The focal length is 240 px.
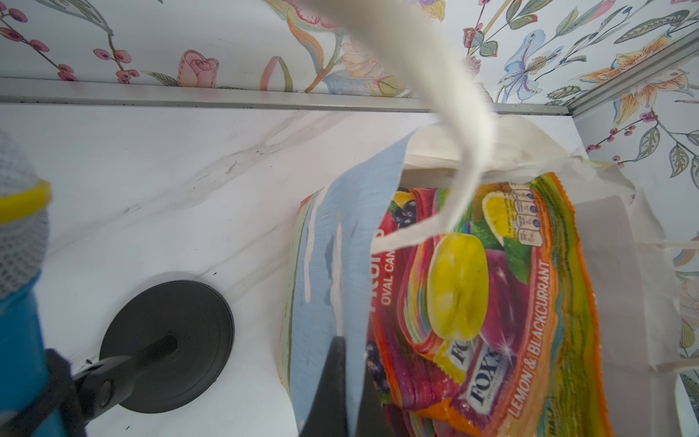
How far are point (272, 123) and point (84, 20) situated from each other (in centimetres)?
20.2

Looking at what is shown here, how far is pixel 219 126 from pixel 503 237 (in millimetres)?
344

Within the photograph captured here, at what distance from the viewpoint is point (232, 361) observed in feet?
0.887

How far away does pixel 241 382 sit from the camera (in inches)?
10.58

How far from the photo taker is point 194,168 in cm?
30.6

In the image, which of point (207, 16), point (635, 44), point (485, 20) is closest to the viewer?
point (207, 16)

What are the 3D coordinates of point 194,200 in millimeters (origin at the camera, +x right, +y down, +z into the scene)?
(-184, -14, 297)

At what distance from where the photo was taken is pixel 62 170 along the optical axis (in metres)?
0.261

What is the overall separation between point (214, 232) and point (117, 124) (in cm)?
16.4

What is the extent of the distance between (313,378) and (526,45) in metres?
0.608

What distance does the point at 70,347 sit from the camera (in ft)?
0.756

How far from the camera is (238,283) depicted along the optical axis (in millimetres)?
291

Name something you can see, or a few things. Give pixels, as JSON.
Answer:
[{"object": "blue toy microphone", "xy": [18, 264]}]

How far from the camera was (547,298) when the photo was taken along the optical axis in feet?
0.403

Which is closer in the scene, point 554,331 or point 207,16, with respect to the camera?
point 554,331

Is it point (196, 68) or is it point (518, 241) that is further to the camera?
point (196, 68)

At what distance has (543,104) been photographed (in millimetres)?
663

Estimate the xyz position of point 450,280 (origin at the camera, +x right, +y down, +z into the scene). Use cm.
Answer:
(5.4, 3.3, 12.7)
